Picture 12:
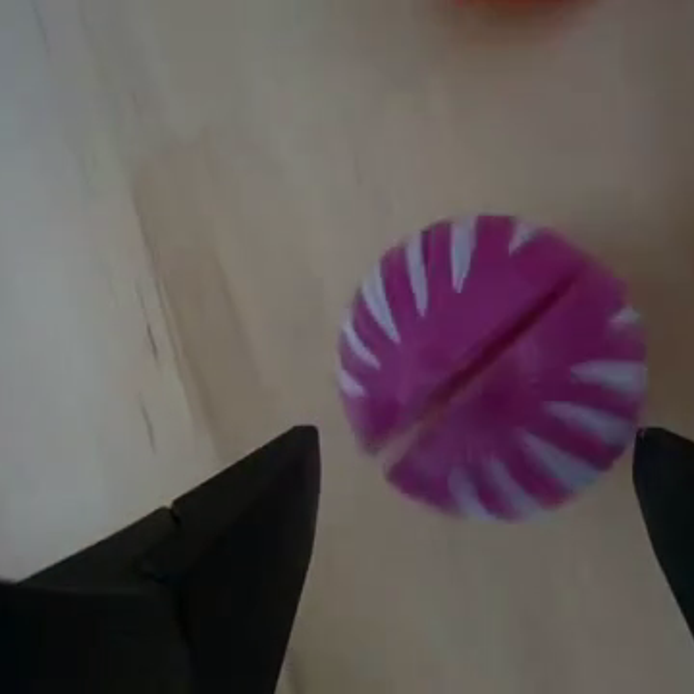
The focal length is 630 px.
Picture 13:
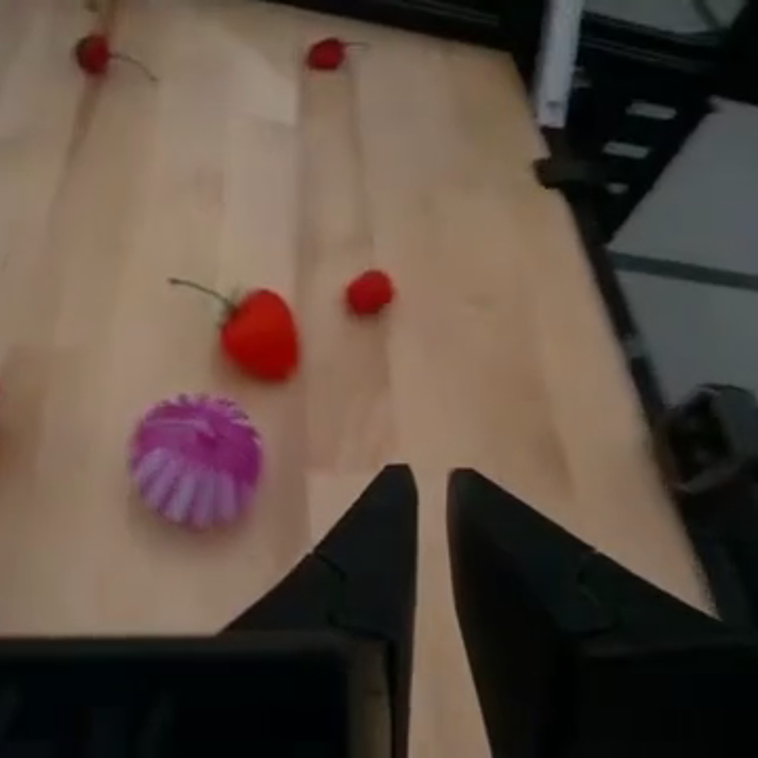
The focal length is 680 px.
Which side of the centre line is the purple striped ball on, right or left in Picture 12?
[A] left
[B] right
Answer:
B
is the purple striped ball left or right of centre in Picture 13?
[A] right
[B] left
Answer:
B
